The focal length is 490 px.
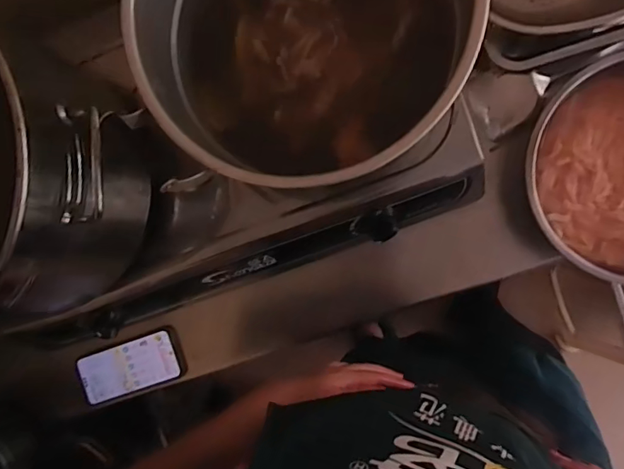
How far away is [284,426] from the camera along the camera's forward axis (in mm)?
373

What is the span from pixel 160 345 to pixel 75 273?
0.774 feet

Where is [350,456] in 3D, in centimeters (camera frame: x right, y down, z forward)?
(2.7, 15.4, 34.4)

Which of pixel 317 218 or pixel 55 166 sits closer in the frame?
pixel 55 166

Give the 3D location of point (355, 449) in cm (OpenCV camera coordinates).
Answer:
(3.1, 15.4, 35.4)

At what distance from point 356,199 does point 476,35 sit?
0.874 ft

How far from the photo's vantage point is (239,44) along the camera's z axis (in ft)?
1.826

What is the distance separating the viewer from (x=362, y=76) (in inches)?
21.81

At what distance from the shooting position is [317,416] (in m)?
0.391

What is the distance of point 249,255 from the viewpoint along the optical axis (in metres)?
0.676

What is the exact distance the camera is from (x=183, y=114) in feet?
1.707

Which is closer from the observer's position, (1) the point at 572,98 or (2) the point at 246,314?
(1) the point at 572,98

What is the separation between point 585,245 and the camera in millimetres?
645

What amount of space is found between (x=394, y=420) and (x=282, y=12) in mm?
438

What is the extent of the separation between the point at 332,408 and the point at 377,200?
30.1cm

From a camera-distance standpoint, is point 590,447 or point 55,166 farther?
point 590,447

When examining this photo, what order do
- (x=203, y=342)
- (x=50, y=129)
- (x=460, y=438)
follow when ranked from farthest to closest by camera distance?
1. (x=203, y=342)
2. (x=50, y=129)
3. (x=460, y=438)

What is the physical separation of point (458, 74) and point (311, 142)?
201 millimetres

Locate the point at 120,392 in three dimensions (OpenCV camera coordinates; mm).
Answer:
(-301, 247, 779)

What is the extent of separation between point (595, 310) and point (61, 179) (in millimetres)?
1403

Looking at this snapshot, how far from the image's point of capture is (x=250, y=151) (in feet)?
1.879

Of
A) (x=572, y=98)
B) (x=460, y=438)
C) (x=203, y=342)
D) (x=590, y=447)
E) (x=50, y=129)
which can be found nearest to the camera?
(x=460, y=438)

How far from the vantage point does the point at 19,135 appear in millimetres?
394
